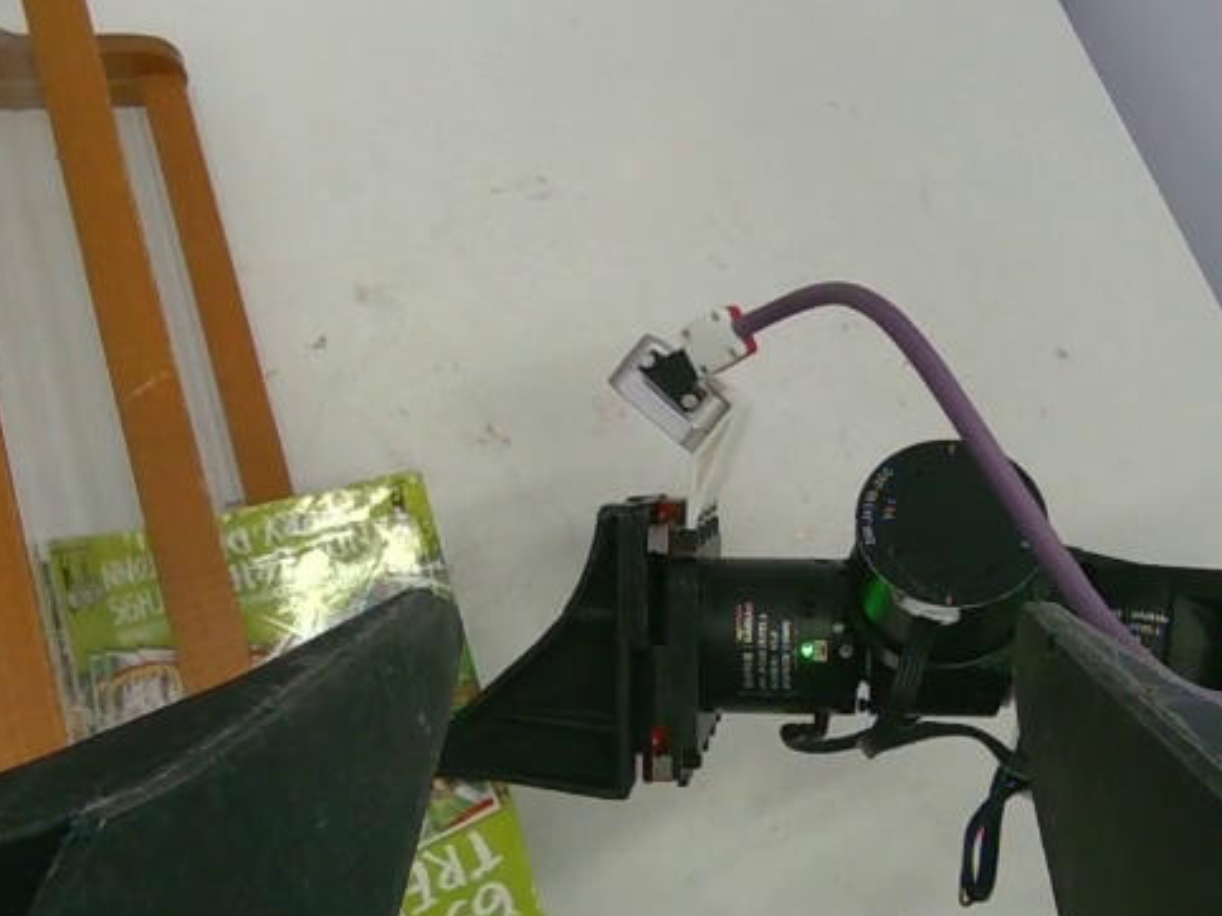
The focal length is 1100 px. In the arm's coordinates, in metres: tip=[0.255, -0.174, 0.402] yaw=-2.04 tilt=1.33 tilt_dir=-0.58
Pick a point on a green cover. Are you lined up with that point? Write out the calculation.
Green cover: pixel (337, 547)
Spot straight below the gripper: (378, 869)
Error right in the image ~ -0.043 m
Error up in the image ~ 0.100 m
Image right, in the arm's axes = (cos(yaw), sin(yaw)) = (cos(-2.04), sin(-2.04)) = (-0.452, -0.892)
Image up, in the arm's axes = (-sin(yaw), cos(yaw)) = (0.892, -0.452)
Move = error right * image right + error up * image up = -0.043 * (-0.452, -0.892) + 0.100 * (0.892, -0.452) = (0.109, -0.007) m
Target = tip + move = (0.255, -0.174) + (0.109, -0.007) = (0.364, -0.181) m
Length of the move = sqrt(0.109**2 + (-0.007)**2) = 0.109 m
Lined up (within 0.02 m)? 0.109 >= 0.02, so no
